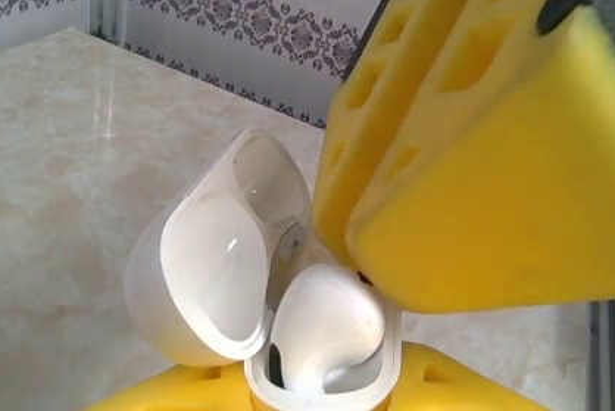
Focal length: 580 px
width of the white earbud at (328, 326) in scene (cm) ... 1.3
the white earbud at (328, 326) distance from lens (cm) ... 7.5
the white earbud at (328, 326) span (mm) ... 18
